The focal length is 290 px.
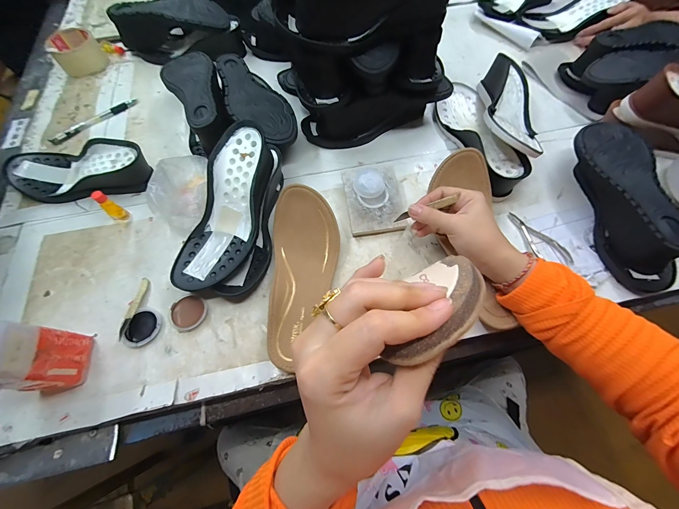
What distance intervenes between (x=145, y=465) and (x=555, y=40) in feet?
5.044

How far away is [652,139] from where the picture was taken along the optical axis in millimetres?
469

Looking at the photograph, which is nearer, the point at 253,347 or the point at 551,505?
the point at 551,505

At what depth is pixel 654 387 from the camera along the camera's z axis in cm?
26.1

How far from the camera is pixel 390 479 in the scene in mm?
290

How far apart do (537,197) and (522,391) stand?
1.394 ft

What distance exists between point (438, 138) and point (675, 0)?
69.1 cm

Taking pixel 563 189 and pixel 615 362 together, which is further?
pixel 563 189

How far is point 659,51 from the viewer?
49.1cm

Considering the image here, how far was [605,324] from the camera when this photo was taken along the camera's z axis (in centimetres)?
27.9

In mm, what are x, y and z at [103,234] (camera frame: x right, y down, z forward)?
(-341, -28, 421)

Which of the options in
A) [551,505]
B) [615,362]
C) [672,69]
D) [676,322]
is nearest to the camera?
[551,505]

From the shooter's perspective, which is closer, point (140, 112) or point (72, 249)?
point (72, 249)

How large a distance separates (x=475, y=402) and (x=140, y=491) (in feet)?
1.983

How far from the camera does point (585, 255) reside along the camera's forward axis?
40.0 cm

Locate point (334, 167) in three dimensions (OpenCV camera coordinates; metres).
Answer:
(-0.009, -0.142, 0.478)

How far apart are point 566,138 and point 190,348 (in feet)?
2.112

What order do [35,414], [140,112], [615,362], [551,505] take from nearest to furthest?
[551,505] < [615,362] < [35,414] < [140,112]

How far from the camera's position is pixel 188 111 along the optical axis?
17.23 inches

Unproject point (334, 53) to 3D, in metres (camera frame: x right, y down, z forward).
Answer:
(-0.007, -0.265, 0.385)

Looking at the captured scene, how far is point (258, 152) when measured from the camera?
37.0cm

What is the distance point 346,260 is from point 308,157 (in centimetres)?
19.9

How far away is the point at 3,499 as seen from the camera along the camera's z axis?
3.314 feet
